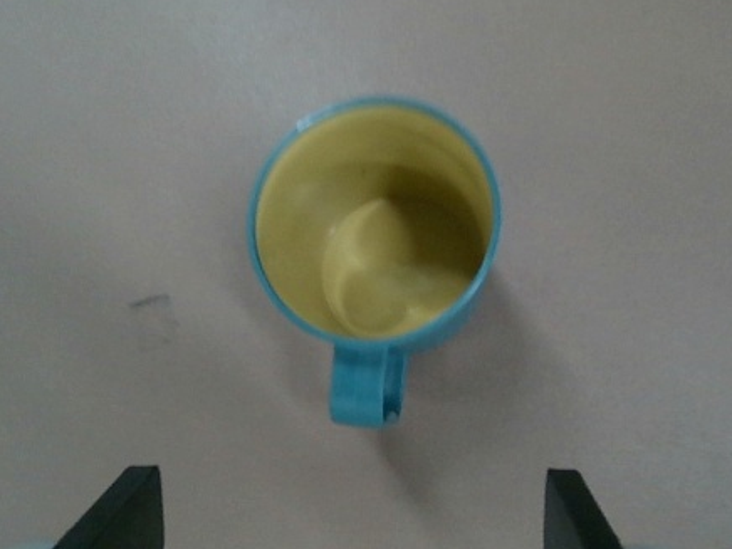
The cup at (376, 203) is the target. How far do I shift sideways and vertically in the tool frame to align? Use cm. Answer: right 0.2; up 7.6
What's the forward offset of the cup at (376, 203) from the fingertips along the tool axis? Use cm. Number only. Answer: 14.9
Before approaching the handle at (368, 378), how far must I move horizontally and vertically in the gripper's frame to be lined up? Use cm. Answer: right 0.2; up 2.0
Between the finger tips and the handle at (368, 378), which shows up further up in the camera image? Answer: the handle at (368, 378)
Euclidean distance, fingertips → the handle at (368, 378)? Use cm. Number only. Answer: 5.1
